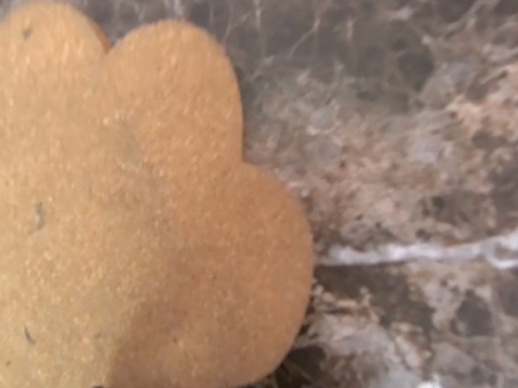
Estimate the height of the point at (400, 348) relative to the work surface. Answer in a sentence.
Its height is 0.0 cm.
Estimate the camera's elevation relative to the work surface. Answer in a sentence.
It's 9.8 cm up.
